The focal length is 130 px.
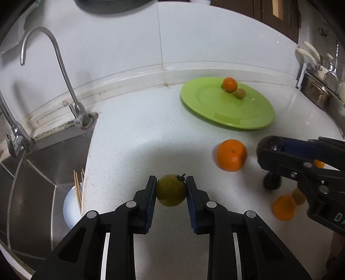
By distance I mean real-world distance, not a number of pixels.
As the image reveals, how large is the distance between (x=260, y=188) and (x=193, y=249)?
4.41 inches

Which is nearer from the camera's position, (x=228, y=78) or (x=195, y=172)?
(x=195, y=172)

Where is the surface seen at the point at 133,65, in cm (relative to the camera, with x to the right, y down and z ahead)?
(-9.5, -20.9, 28.5)

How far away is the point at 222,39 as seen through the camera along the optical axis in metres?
0.263

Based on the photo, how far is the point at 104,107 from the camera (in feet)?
0.947

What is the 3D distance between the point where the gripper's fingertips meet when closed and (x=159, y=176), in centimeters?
3.7

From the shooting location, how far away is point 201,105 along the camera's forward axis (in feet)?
0.791

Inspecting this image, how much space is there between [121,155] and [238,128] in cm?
19.8

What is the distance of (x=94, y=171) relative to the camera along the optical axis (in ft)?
0.561

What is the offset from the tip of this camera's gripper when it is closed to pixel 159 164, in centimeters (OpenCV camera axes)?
(-1.6, -1.1, 4.6)

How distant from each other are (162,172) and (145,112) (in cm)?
14.1

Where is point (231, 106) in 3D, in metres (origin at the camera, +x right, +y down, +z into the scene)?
(0.128, -0.084, 0.252)

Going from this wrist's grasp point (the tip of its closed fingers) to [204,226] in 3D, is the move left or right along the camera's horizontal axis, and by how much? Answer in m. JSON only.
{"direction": "right", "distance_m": 0.019}

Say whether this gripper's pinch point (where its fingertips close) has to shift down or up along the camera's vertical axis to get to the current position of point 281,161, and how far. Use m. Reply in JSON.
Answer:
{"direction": "up", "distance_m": 0.023}

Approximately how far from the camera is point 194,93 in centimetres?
27.3

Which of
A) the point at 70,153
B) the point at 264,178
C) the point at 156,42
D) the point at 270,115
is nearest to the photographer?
the point at 264,178

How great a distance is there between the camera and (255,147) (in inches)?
7.21

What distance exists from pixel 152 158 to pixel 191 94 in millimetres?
166

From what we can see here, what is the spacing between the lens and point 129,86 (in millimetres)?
313

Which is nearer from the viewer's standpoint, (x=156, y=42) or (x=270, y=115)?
(x=270, y=115)

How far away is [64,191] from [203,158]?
0.491 meters

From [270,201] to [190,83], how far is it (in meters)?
0.293

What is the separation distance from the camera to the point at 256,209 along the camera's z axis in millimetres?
122

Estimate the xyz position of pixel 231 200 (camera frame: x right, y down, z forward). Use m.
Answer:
(0.071, 0.064, 0.135)

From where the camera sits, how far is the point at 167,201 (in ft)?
0.339

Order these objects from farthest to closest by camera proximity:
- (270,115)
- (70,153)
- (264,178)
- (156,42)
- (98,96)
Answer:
(98,96)
(70,153)
(156,42)
(270,115)
(264,178)

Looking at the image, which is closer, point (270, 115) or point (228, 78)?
point (270, 115)
